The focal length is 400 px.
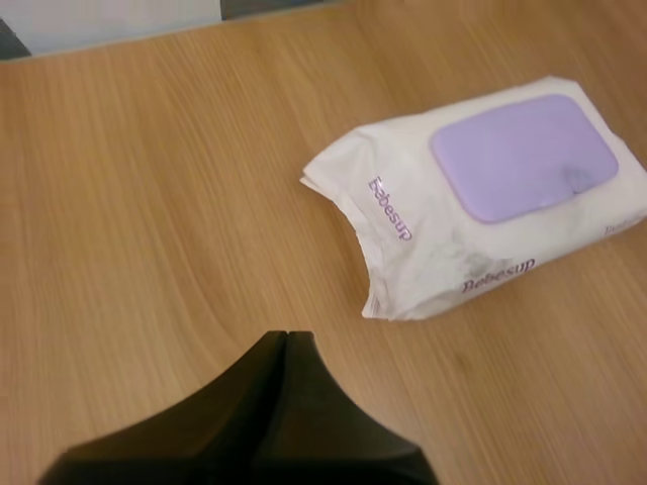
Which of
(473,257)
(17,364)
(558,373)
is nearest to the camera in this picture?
(473,257)

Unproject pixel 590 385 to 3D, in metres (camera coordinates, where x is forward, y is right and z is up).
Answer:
(0.266, 0.178, -0.098)

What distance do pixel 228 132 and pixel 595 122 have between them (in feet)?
0.810

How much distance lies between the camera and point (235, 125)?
0.295m

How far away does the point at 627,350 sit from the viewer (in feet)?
0.907

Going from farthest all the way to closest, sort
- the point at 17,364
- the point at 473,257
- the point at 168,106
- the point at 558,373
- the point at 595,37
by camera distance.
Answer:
the point at 595,37
the point at 168,106
the point at 558,373
the point at 17,364
the point at 473,257

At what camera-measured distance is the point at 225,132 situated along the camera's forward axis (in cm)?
29.2

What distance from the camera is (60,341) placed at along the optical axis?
0.780ft

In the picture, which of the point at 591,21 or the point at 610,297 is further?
the point at 591,21

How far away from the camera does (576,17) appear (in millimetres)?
370

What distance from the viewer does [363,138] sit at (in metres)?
0.241

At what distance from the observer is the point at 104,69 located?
297 mm

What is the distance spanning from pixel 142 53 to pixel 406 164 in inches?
9.11

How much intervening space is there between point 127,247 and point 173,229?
3.1 cm

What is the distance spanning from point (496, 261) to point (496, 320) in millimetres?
80

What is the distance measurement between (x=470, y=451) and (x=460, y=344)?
0.066 meters

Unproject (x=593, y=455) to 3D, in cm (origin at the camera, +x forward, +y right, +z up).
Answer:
(25.2, 17.1, -13.9)

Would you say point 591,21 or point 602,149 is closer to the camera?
point 602,149

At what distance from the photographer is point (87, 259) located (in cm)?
25.4

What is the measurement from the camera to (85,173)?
0.272 metres

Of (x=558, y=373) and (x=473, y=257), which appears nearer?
(x=473, y=257)

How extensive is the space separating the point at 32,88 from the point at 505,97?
0.332 meters

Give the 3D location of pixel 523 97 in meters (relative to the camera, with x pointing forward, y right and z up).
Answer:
(0.242, 0.119, 0.090)
